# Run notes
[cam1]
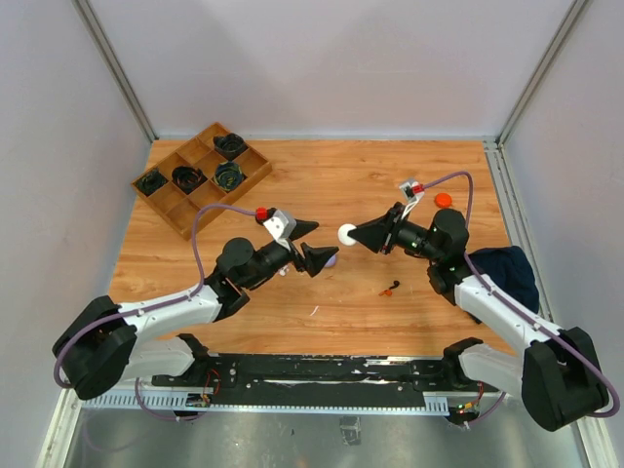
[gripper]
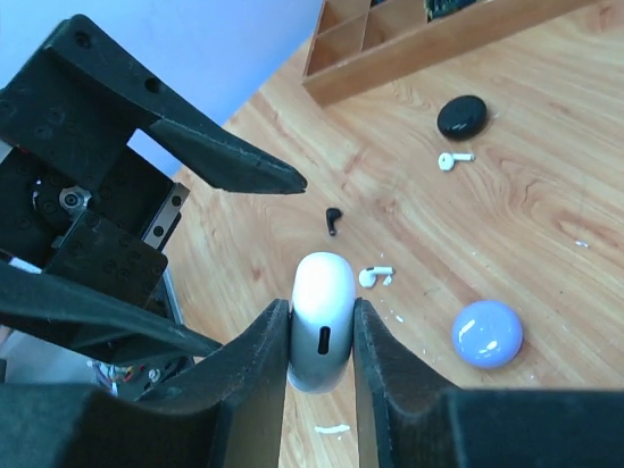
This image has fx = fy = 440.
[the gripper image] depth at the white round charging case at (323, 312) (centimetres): 13.3
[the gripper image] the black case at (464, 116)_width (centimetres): 4.8
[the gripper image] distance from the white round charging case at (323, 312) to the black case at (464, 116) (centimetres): 34.8
